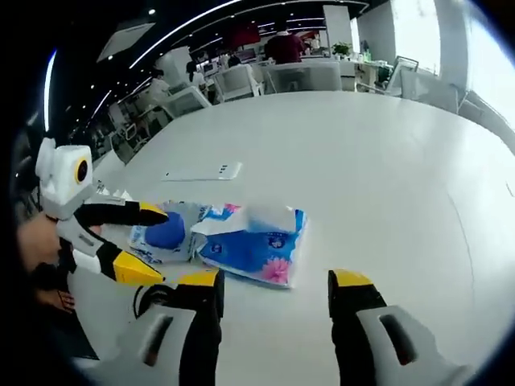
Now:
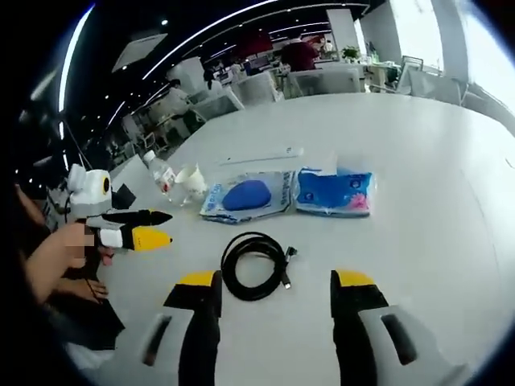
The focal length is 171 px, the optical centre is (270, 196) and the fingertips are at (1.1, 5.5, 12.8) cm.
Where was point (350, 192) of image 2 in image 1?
[267, 255]
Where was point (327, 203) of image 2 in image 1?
[239, 262]
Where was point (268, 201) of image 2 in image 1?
[180, 243]
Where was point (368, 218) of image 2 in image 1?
[289, 291]
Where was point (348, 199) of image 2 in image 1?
[263, 264]
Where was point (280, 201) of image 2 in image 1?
[187, 248]
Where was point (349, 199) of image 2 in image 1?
[265, 264]
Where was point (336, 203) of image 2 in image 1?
[250, 263]
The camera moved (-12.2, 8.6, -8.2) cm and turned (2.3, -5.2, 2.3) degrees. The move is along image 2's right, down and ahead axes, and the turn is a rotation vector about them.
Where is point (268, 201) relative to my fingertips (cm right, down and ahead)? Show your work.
In image 1: (180, 243)
Lens distortion: too large to triangulate
Depth by eye ≈ 35.1 cm
Right of the camera = (x - centre x) · depth / focal length = (268 - 270) · 35.1 / 171 = -0.4 cm
Down from the camera = (y - centre y) · depth / focal length = (201 - 196) · 35.1 / 171 = 1.0 cm
Offset = (right, down, depth) - fingertips = (-0.4, 1.0, 35.1) - (1.1, 5.5, 12.8) = (-1.5, -4.5, 22.3) cm
Between the fingers? no
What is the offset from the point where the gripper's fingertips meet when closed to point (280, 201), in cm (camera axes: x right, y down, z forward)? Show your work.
In image 1: (187, 248)
Lens distortion: too large to triangulate
Depth by eye ≈ 34.2 cm
Right of the camera = (x - centre x) · depth / focal length = (280 - 270) · 34.2 / 171 = 2.0 cm
Down from the camera = (y - centre y) · depth / focal length = (201 - 196) · 34.2 / 171 = 1.0 cm
Offset = (right, down, depth) - fingertips = (2.0, 1.0, 34.2) - (1.1, 5.5, 12.8) = (0.9, -4.5, 21.4) cm
Between the fingers? no
